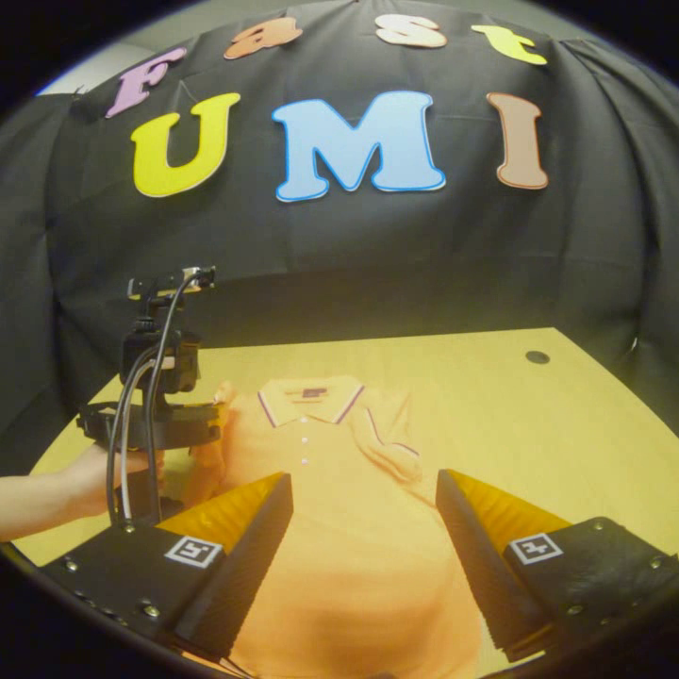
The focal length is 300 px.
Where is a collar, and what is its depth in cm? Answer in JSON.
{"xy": [280, 392], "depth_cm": 47.0}
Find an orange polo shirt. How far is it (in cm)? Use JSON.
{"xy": [343, 573], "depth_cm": 21.2}
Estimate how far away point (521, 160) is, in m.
0.49
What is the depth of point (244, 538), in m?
0.08
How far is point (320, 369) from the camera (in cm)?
55.1
